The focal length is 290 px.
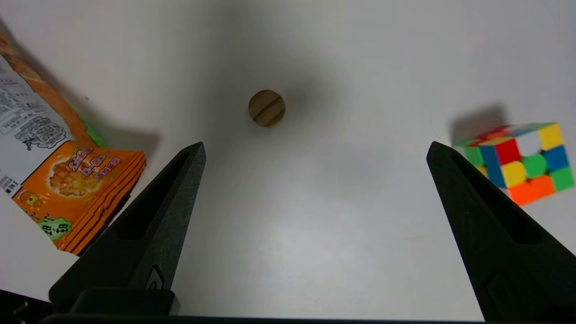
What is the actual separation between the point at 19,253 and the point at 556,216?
0.533 metres

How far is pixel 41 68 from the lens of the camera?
0.261m

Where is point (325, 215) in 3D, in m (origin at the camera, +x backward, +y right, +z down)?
(-0.285, 0.034, 0.051)

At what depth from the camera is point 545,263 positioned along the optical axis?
0.219 ft

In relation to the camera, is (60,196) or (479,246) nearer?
(479,246)

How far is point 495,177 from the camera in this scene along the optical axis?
0.239 metres

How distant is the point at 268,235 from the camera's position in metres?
0.285

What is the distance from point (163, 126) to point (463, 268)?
12.94 inches

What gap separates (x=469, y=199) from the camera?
0.292 ft

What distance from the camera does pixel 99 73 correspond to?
26.5cm

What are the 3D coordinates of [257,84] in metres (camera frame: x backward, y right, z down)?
(-0.274, -0.031, -0.075)

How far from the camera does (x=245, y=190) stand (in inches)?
11.07

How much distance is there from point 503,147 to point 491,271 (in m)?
0.197

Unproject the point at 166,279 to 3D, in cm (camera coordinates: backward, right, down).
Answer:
(-8.2, -3.5, 3.3)

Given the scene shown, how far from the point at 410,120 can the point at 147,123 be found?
0.819 ft

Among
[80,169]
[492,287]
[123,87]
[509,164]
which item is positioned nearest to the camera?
[492,287]

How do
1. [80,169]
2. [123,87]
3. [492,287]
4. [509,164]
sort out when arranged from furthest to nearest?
[123,87]
[509,164]
[80,169]
[492,287]

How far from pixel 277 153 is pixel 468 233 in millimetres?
205

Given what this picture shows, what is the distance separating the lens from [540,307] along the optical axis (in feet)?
0.202

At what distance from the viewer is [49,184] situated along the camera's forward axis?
8.17 inches

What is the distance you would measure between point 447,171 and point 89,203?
0.800ft

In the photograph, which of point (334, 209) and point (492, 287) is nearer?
point (492, 287)

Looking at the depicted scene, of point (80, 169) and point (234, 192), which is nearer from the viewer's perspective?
point (80, 169)
